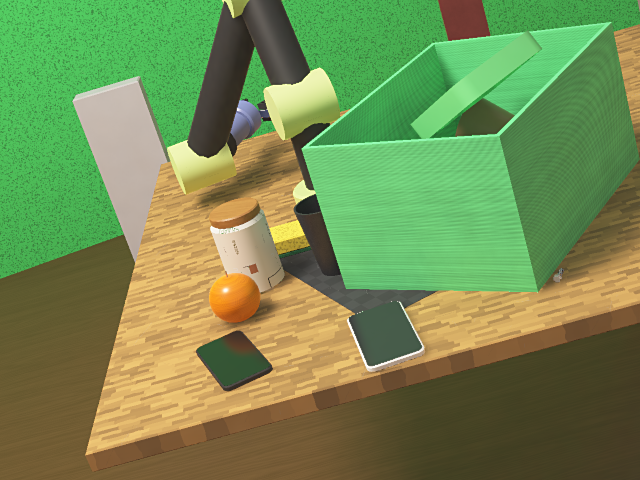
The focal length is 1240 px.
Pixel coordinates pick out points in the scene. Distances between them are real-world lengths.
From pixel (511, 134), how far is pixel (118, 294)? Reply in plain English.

Looks like 2.69 metres.

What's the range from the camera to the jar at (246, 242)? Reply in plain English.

The camera is 1.80 metres from the jar at (246, 242).

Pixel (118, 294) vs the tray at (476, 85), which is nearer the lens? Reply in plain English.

the tray at (476, 85)

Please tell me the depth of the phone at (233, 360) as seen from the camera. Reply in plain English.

Looks like 1.65 metres.

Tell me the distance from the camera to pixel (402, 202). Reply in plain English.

Depth: 1.64 metres.

